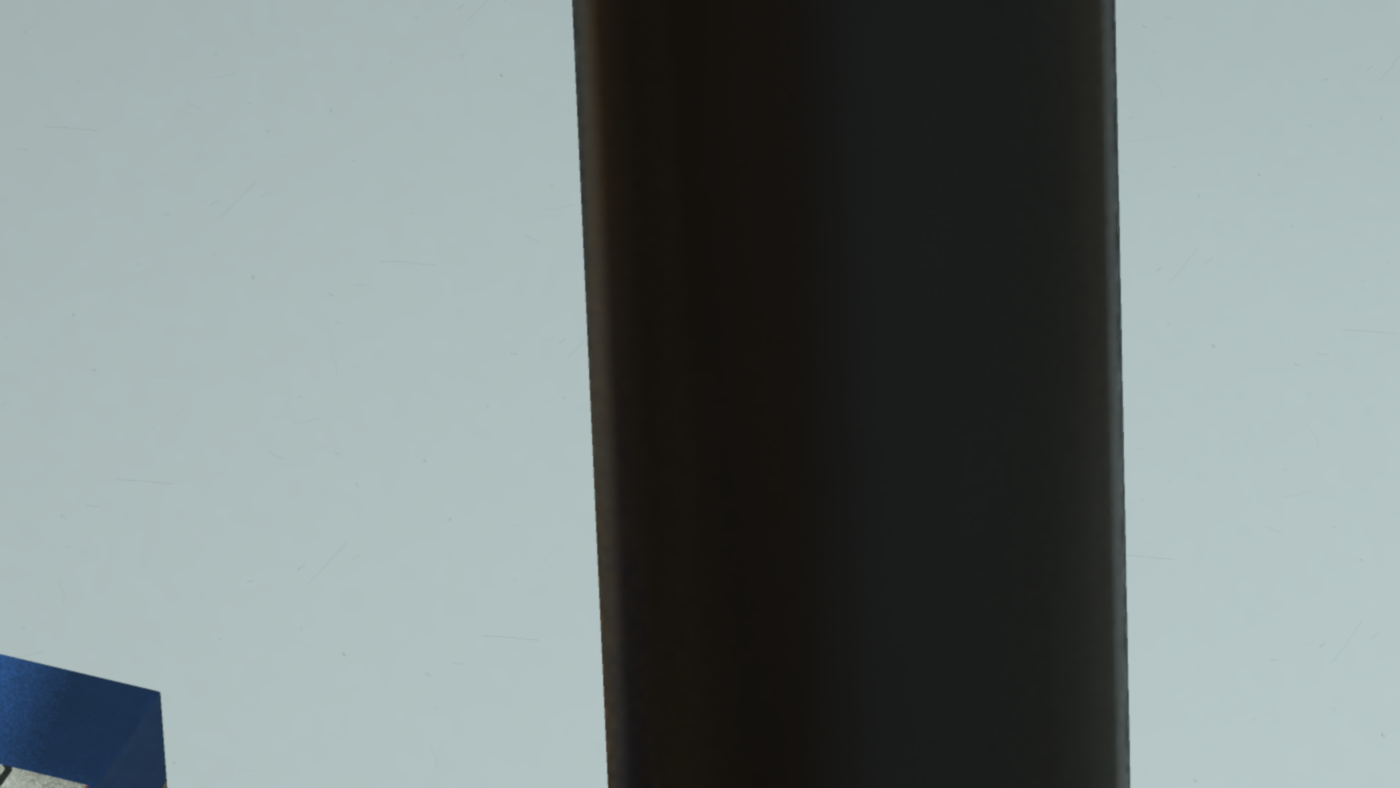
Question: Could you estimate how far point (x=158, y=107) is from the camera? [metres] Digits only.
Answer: 2.71

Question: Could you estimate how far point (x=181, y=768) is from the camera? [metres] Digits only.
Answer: 2.37

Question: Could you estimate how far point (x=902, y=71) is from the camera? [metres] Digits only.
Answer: 0.83

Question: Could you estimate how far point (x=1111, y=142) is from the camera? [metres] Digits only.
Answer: 0.86

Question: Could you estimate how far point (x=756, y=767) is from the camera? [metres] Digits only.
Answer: 0.86

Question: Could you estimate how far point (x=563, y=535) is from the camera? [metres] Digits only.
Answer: 2.48

